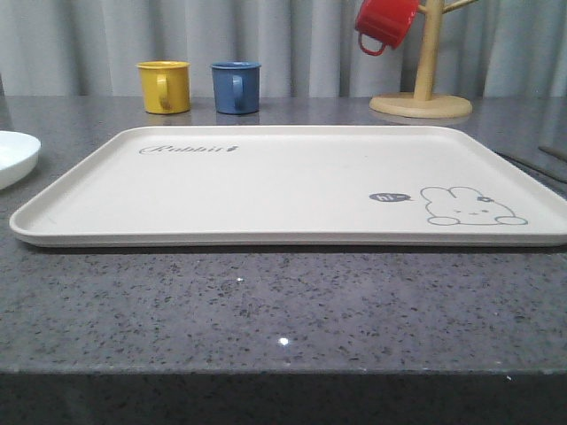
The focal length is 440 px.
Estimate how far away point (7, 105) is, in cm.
83.5
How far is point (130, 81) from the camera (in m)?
0.764
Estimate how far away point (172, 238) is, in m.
0.264
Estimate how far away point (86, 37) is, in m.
0.806
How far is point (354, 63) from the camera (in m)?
0.777
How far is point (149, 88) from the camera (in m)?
0.624
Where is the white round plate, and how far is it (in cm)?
(19, 151), 45.0 cm
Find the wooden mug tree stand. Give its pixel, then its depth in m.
(423, 104), 0.663 m
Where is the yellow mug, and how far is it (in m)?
(165, 84), 0.605 m
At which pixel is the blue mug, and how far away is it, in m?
(236, 83), 0.605 m
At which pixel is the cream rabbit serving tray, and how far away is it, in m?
(501, 201), 0.343 m
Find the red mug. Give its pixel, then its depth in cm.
(390, 21), 60.5 cm
